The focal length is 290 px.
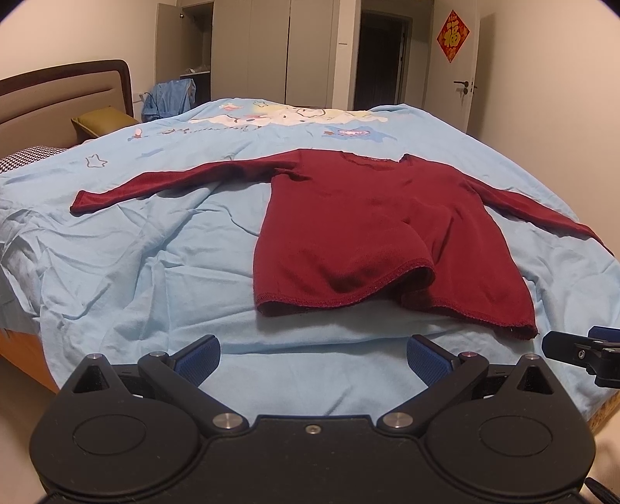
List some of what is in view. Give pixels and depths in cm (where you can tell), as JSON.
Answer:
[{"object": "pale blue cartoon-print sheet", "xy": [279, 116]}, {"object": "white door", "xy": [465, 78], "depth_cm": 176.8}, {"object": "red paper door charm", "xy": [452, 36], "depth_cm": 174.7}, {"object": "wide bed", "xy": [116, 271], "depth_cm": 24.5}, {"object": "padded headboard", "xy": [58, 101]}]

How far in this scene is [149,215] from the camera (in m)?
0.323

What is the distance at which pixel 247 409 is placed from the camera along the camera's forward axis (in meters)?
0.186

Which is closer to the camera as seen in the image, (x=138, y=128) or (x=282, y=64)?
(x=138, y=128)

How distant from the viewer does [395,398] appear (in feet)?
0.655

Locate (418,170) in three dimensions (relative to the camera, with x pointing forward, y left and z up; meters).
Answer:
(0.571, -0.223, 0.208)

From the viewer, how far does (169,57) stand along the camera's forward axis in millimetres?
2133

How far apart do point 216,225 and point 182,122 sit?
43.04 inches

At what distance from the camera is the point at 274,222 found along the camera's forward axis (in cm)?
34.9

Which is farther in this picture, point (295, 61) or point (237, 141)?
point (295, 61)

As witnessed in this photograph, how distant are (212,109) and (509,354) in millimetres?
1673

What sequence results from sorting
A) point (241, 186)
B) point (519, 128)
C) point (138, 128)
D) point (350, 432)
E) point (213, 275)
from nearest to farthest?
point (350, 432)
point (213, 275)
point (241, 186)
point (138, 128)
point (519, 128)

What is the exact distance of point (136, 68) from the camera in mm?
1761

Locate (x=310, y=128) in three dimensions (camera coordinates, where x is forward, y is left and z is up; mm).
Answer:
(958, 15, 493)

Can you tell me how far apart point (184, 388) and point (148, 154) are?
805mm

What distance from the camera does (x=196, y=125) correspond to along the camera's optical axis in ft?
3.451

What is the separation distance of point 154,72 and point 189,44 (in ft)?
2.469

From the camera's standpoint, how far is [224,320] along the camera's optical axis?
243mm
